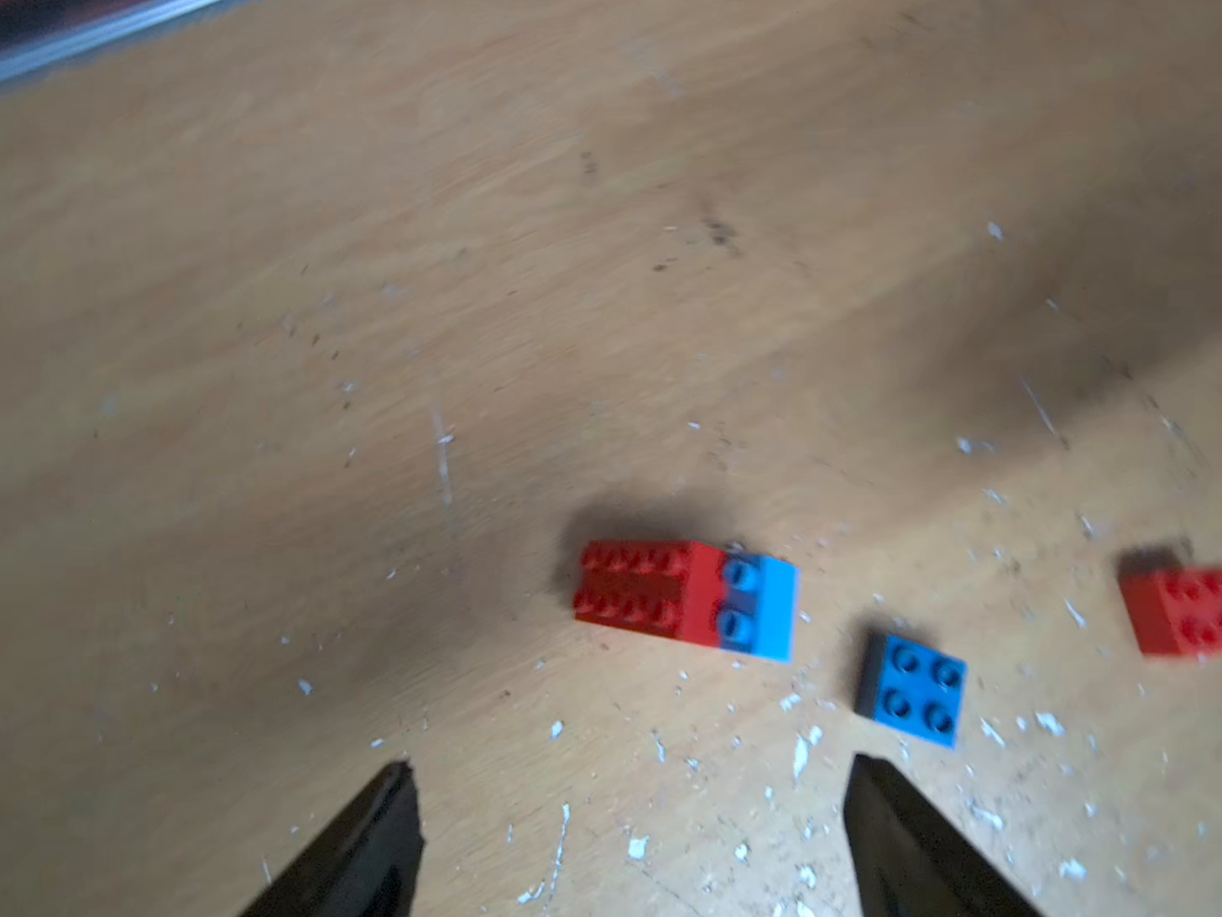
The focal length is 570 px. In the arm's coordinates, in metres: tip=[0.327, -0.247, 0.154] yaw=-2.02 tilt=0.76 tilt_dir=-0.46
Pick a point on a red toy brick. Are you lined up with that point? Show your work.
Red toy brick: pixel (1188, 616)
Going straight down, the gripper lands at: (618, 705)
Gap right in the picture: about 0.226 m
Gap up in the picture: about 0.033 m
Picture right, in the arm's axes = (cos(yaw), sin(yaw)) = (cos(-2.02), sin(-2.02)) = (-0.434, -0.901)
Picture up, in the arm's axes = (-sin(yaw), cos(yaw)) = (0.901, -0.434)
Move = gap right * picture right + gap up * picture up = 0.226 * (-0.434, -0.901) + 0.033 * (0.901, -0.434) = (-0.068, -0.218) m
New position = tip + move = (0.327, -0.247) + (-0.068, -0.218) = (0.259, -0.465) m
Distance to move = sqrt((-0.068)^2 + (-0.218)^2) = 0.228 m
Lined up (within 0.02 m)? 0.228 >= 0.02, so no
